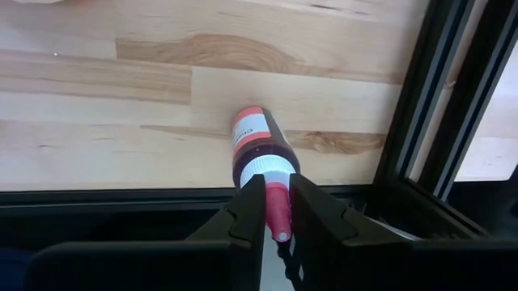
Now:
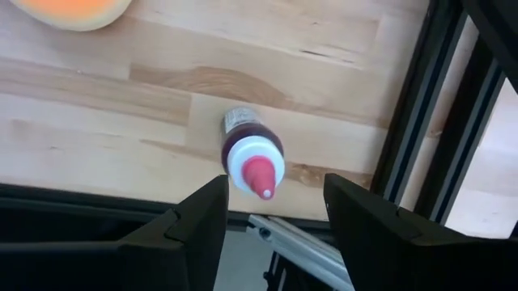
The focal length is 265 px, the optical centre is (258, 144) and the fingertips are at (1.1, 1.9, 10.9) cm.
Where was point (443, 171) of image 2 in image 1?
[458, 123]
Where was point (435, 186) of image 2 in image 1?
[449, 138]
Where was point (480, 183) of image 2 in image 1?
[489, 130]
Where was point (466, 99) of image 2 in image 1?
[484, 45]
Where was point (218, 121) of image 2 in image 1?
[226, 95]
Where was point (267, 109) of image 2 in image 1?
[277, 77]
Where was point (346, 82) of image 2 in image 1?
[359, 37]
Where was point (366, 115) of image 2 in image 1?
[380, 72]
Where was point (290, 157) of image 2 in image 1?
[303, 126]
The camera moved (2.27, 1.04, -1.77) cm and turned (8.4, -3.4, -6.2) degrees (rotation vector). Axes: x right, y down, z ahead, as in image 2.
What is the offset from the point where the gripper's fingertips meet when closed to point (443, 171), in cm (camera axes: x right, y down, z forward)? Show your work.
Match in image 1: (458, 123)
Lens distortion: small
Without the rotation = (458, 123) rotated by (-8.4, 3.4, 6.2) degrees = (484, 186)
Disparity in x = 484 - 443 = 41 px
Pixels from centre = 484 - 258 = 226 px
Depth = (focal length * move right - pixels from centre * move ahead) / disparity = (265 * 2.27 - 226 * (-1.77)) / 41 = (601.55 - (-400.02)) / 41 = 1001.57 / 41 = 24.4 cm
Right of the camera ~ 17.3 cm
Down from the camera ~ 2.5 cm
From the fingertips = (right, down, depth) - fingertips = (17.3, 2.5, 24.4) - (1.1, 1.9, 10.9) = (16.2, 0.6, 13.5) cm
Between the fingers? no
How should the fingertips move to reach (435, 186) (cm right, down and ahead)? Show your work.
Match in image 1: (449, 138)
Lens distortion: small
Without the rotation = (449, 138) rotated by (-8.4, 3.4, 6.2) degrees = (474, 201)
Disparity in x = 474 - 435 = 39 px
Pixels from centre = 474 - 258 = 216 px
Depth = (focal length * move right - pixels from centre * move ahead) / disparity = (265 * 2.27 - 216 * (-1.77)) / 39 = (601.55 - (-382.32)) / 39 = 983.87 / 39 = 25.2 cm
Right of the camera ~ 17.1 cm
Down from the camera ~ 4.0 cm
From the fingertips = (right, down, depth) - fingertips = (17.1, 4.0, 25.2) - (1.1, 1.9, 10.9) = (16.0, 2.1, 14.3) cm
Between the fingers? no
